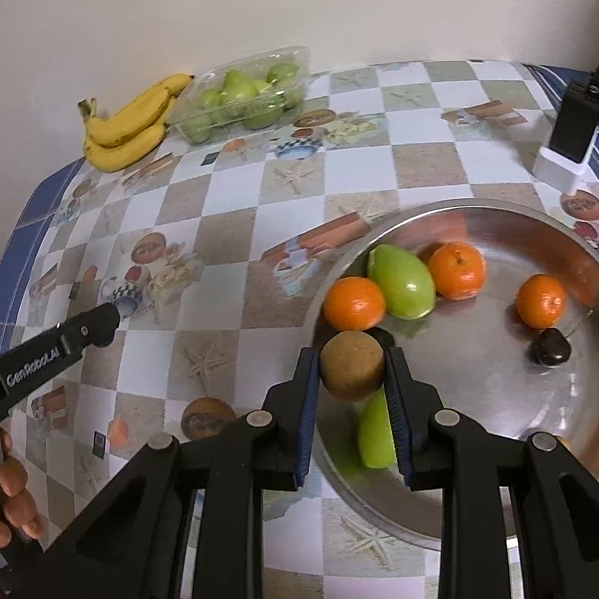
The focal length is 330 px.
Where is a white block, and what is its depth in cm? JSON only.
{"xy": [558, 169], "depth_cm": 24.2}
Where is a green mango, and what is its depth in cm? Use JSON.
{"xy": [402, 280], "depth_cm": 20.4}
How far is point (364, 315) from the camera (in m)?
0.190
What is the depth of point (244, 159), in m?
0.341
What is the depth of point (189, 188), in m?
0.339
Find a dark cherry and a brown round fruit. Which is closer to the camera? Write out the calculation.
Dark cherry: pixel (549, 347), depth: about 18.1 cm
Brown round fruit: pixel (353, 365), depth: about 11.2 cm
Comparison: 11.2 < 18.1
Closer: brown round fruit
